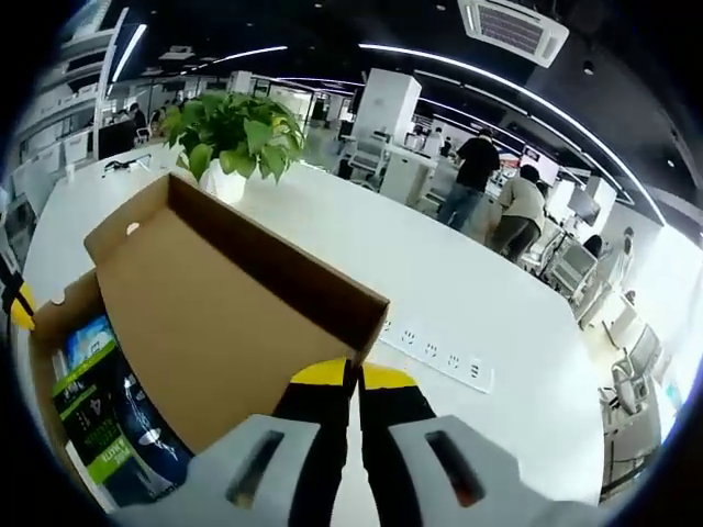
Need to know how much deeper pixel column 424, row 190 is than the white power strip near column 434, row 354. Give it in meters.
2.57 m
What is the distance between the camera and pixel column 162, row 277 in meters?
0.16 m
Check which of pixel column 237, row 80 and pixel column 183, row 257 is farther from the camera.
pixel column 237, row 80
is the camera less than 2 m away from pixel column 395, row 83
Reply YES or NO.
NO
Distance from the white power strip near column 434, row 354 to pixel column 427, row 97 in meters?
6.26 m
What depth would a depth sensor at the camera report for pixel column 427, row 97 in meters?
4.56 m
